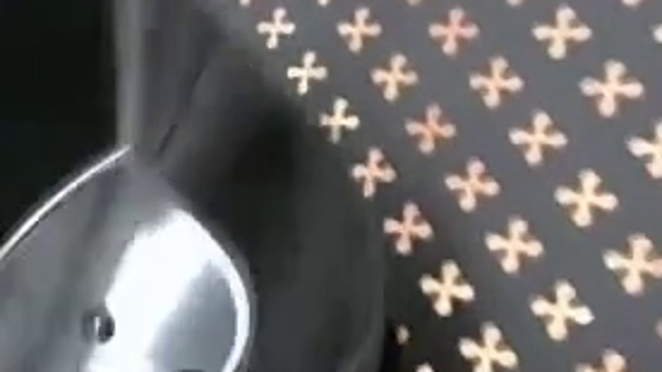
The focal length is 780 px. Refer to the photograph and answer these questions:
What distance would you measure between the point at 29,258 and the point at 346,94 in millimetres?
66

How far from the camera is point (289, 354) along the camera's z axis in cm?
11.6

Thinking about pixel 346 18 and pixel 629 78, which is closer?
pixel 629 78

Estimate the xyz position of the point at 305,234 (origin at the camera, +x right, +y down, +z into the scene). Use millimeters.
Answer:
(-4, 8, 122)

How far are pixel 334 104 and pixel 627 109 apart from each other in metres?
0.04

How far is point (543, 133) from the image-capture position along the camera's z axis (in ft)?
0.39

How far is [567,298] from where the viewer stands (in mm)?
110

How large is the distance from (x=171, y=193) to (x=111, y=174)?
1.5cm

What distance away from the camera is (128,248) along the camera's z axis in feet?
0.44

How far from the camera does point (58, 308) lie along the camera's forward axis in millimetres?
135

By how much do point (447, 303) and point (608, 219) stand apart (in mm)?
24

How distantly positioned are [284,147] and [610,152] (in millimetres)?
47

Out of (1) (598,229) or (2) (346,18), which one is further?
(2) (346,18)

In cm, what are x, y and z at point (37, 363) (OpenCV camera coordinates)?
(-5.3, 3.2, 13.2)

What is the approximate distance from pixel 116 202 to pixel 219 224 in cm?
2.3

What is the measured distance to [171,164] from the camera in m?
0.14

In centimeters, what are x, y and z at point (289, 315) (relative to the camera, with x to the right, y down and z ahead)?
(-0.7, 2.0, 11.9)

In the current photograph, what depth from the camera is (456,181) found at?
0.399 ft

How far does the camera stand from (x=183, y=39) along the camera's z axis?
5.62 inches

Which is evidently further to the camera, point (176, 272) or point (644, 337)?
point (176, 272)

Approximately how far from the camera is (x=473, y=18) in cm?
12.9
